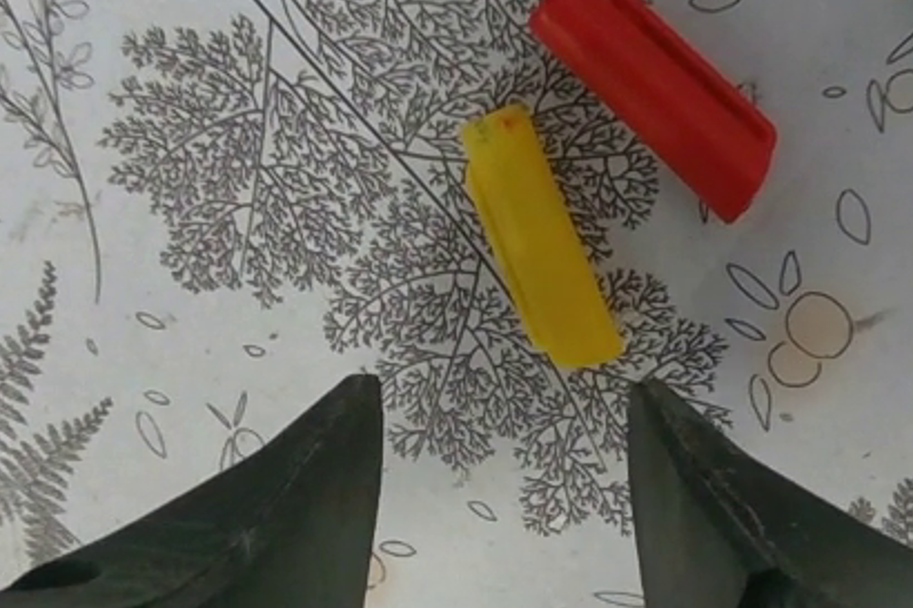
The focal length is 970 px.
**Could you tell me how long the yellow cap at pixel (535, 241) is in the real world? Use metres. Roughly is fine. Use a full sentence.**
The object referred to as the yellow cap at pixel (535, 241) is roughly 0.04 metres long.

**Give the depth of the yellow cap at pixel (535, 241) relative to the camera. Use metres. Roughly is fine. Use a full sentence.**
The camera is separated from the yellow cap at pixel (535, 241) by 0.15 metres.

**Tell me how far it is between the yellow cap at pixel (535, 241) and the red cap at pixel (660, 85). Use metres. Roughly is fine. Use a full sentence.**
The red cap at pixel (660, 85) lies at a distance from the yellow cap at pixel (535, 241) of about 0.03 metres.

